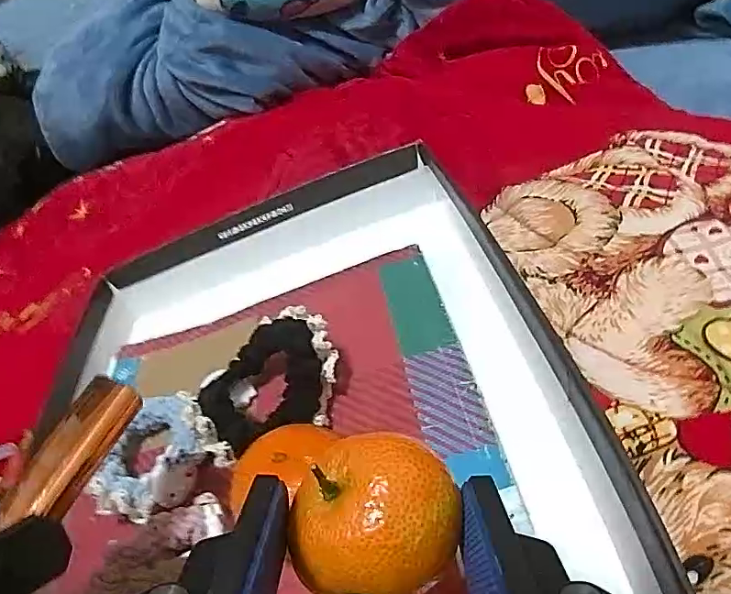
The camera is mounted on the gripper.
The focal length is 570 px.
> Please report the distance between the lens and point 649,451. Answer in a sentence.
It's about 15.6 cm away.
> the depth at point 67,500? Tell me briefly.
Estimated at 13.8 cm.
> Compared with point 315,434, is point 352,157 farther from the camera? Return a boolean.
true
> Check whether the distance from the camera to point 603,297 is below 12 cm. Return a boolean.
false
> How far away does point 699,2 sit from the point where this was shot? Answer in a sentence.
It's roughly 45.9 cm from the lens.
